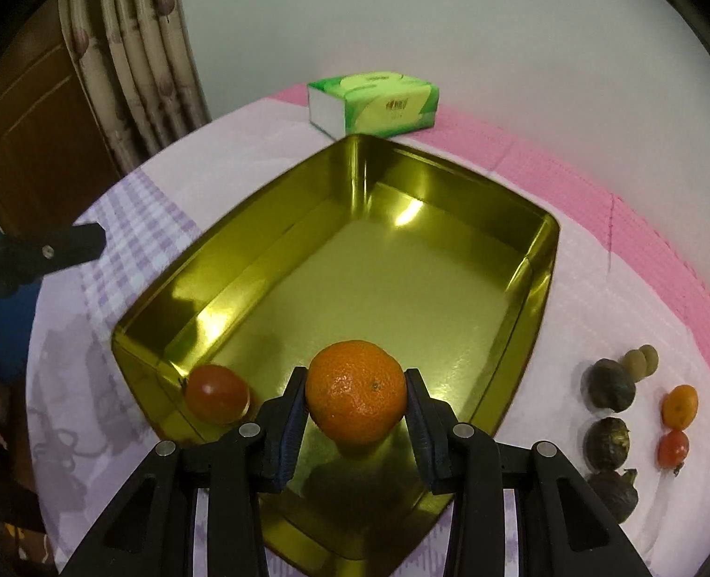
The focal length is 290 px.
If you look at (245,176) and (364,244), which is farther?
(245,176)

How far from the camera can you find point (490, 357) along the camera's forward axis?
156mm

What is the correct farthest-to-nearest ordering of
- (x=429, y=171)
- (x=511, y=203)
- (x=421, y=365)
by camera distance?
1. (x=429, y=171)
2. (x=511, y=203)
3. (x=421, y=365)

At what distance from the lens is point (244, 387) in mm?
133

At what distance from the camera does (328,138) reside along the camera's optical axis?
0.30m

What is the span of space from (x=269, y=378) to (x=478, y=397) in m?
0.12

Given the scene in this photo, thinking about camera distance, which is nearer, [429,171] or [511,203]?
[511,203]

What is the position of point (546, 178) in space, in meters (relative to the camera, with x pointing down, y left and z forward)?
(-0.132, -0.225, 0.268)

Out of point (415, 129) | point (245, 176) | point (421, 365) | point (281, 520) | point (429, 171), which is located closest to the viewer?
point (281, 520)

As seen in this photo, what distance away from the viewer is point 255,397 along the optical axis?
147mm

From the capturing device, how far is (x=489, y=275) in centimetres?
18.9

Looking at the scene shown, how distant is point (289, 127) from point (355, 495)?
1.279 ft

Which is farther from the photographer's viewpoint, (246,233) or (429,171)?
(429,171)

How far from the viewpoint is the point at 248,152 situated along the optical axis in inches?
11.70

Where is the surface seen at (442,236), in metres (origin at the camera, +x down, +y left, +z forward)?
(-0.040, -0.066, 0.210)

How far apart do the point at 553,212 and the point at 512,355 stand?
0.628 feet

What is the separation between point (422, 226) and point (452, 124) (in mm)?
231

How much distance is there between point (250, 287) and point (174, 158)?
288 mm

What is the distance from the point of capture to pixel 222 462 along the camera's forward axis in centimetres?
6.1

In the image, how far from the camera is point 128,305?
0.18 metres

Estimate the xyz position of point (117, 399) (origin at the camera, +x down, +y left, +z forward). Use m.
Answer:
(0.076, 0.167, 0.140)

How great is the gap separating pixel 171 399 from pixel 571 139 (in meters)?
0.50

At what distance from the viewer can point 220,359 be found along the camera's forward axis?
0.524 ft
